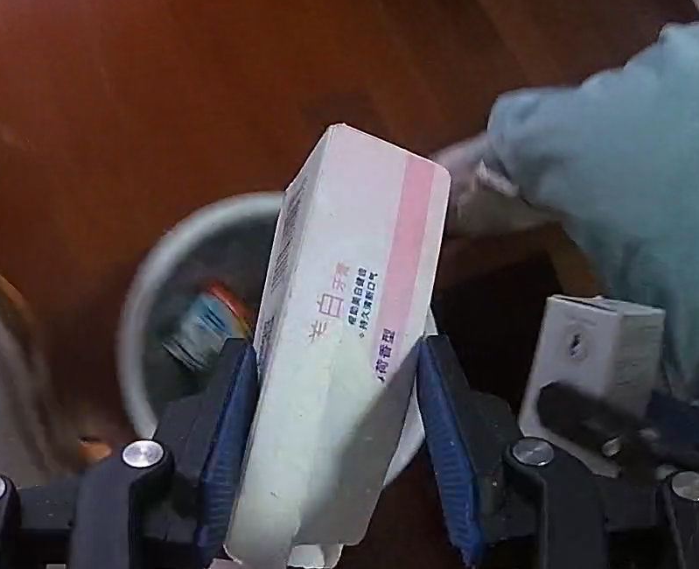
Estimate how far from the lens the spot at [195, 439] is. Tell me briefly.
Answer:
Its depth is about 0.089 m.
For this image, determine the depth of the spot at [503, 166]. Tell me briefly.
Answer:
About 0.385 m.
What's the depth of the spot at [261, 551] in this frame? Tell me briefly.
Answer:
The camera is 0.106 m from the spot at [261, 551].
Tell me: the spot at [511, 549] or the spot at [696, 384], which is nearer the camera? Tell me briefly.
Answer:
Looks like the spot at [511, 549].
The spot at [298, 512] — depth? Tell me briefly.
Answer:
About 0.109 m.
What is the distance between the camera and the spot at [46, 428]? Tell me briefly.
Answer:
The spot at [46, 428] sits about 0.317 m away.
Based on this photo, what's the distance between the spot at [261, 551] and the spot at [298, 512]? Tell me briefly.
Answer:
The distance is about 0.012 m.
